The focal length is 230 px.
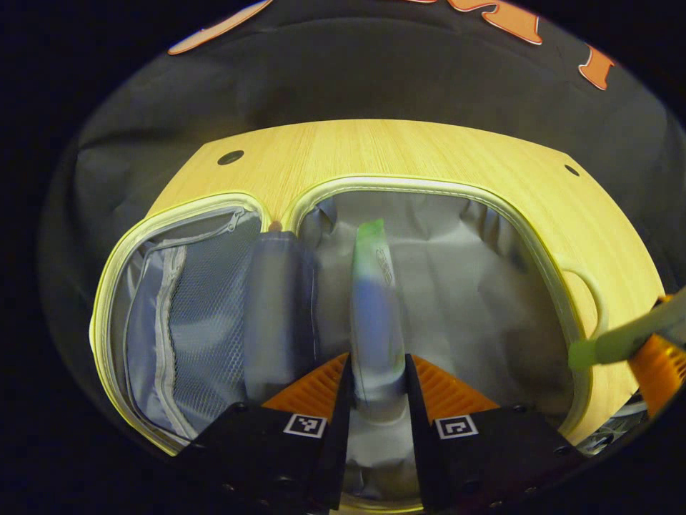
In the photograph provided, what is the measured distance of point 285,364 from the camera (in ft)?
0.385

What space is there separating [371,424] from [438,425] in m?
0.085

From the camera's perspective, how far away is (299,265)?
0.543 feet

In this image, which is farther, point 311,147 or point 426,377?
point 311,147

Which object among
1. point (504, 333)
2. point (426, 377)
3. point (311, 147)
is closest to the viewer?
point (426, 377)

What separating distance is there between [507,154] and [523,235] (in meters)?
0.353

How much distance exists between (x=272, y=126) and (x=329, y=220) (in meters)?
0.413

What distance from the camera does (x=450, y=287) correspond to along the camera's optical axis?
19.2cm

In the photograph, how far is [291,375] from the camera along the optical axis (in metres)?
0.114

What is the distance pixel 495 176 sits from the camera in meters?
0.302

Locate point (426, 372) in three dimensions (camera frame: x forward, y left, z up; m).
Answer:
(0.108, -0.045, -0.076)

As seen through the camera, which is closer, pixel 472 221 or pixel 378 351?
pixel 378 351

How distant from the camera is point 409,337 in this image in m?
0.168

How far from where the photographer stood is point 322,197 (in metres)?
0.196

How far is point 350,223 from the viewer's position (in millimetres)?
221

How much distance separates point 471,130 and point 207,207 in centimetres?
56.8

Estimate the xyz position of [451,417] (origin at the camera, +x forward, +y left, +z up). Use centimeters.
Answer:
(6.0, -3.9, -7.2)

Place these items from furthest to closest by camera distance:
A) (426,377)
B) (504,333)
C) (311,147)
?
1. (311,147)
2. (504,333)
3. (426,377)

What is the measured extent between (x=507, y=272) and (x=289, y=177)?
0.316m

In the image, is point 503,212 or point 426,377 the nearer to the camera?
point 426,377

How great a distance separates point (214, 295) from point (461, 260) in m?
0.241

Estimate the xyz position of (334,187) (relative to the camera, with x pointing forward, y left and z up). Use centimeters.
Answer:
(19.6, 0.9, 7.1)

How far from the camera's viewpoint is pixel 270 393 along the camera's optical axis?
0.101 meters
